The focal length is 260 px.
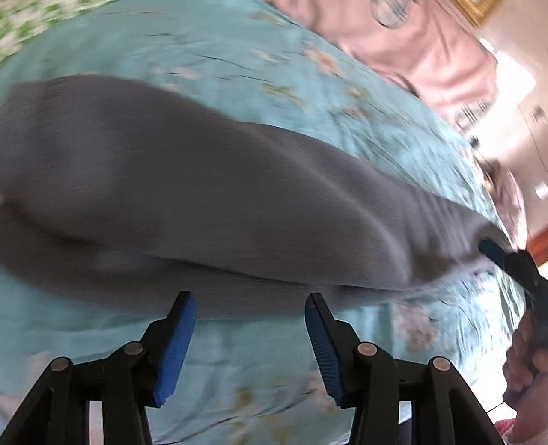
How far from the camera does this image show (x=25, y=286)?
98mm

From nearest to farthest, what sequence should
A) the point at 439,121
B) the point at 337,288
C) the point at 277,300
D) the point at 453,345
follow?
the point at 277,300
the point at 337,288
the point at 453,345
the point at 439,121

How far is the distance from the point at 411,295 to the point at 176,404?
0.755 feet

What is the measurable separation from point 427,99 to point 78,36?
2.834 feet

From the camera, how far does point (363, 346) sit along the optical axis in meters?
0.07

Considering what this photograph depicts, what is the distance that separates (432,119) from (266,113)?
607 millimetres

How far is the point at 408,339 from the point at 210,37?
1.581ft

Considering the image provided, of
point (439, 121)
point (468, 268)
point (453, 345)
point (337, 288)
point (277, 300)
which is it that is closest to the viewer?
point (277, 300)

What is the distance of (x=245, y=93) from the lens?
0.958 ft

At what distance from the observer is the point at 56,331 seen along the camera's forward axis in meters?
0.10

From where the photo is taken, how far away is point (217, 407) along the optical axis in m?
0.13

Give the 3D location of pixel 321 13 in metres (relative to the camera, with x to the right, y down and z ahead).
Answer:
(0.125, -0.489, 0.468)

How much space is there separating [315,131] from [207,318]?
26.0cm

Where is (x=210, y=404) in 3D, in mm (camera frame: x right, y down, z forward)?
(-35, 107, 125)

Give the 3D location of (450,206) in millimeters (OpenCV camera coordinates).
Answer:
(266, -26, 332)

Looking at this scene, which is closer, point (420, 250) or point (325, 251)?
point (325, 251)

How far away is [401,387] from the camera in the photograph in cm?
6.3

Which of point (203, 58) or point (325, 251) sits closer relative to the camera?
point (325, 251)

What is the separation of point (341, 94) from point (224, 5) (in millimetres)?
301

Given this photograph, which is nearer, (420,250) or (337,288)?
(337,288)

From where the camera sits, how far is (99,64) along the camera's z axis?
214 millimetres

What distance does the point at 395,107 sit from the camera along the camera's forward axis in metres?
0.52

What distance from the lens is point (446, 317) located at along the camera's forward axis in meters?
0.24
